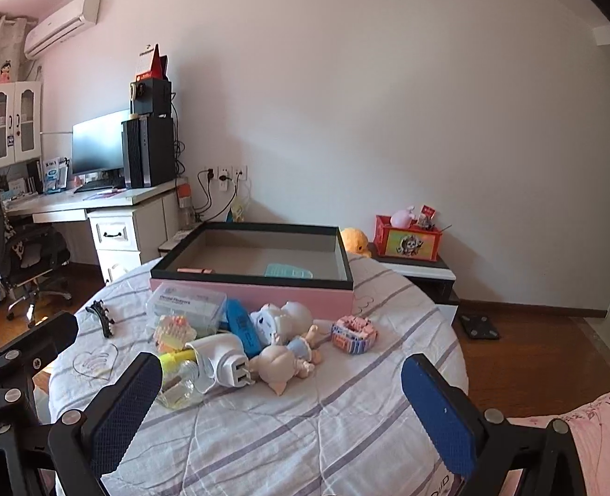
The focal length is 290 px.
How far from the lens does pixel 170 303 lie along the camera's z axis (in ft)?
0.974

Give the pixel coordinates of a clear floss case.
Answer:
[187,305]

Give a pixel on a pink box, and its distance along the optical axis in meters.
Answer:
(252, 291), 0.361 meters

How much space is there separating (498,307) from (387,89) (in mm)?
1595

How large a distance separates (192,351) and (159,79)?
150.1 cm

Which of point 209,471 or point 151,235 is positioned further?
point 151,235

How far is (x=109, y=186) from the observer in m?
1.333

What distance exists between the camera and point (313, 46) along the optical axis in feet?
4.210

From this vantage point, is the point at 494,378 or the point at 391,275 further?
the point at 494,378

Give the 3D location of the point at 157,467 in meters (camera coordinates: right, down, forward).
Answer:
(-0.112, 0.169, 0.152)

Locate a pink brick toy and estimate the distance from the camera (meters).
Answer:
(355, 334), 0.313 meters

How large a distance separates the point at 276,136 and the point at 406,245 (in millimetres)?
888

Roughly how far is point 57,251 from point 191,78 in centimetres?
135.7

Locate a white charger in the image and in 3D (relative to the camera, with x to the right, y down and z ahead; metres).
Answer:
(220, 359), at (-0.075, 0.098, 0.233)

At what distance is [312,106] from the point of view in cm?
140.2

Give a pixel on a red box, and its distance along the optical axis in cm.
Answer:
(408,240), 139.1 cm

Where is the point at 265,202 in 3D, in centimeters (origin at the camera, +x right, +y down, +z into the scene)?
(-21.8, -25.7, 159.4)

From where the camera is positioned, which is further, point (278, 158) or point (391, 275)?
point (278, 158)

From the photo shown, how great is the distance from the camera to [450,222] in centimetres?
155.0

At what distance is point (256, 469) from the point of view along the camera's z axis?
0.554ft

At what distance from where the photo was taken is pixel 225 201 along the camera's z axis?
1.582 meters

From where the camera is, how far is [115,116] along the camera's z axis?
1.296m

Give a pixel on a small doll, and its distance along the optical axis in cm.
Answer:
(285, 361), 25.8 cm
